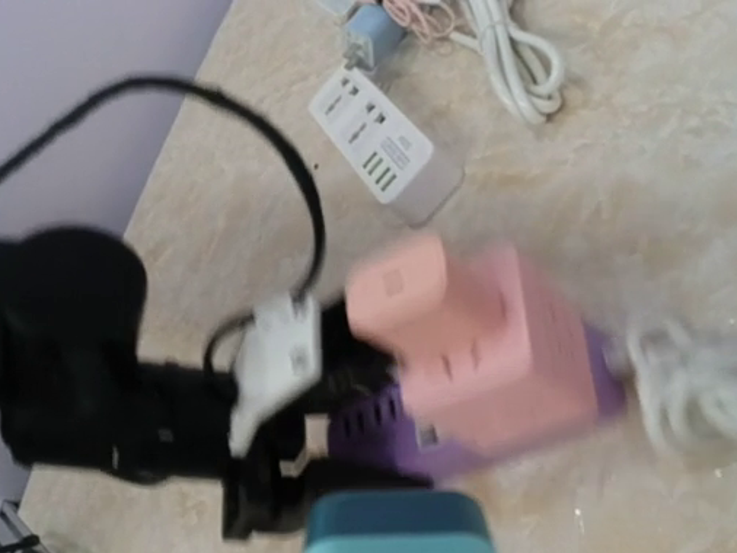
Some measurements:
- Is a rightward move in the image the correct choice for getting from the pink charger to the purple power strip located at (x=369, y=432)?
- no
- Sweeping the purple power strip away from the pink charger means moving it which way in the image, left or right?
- left
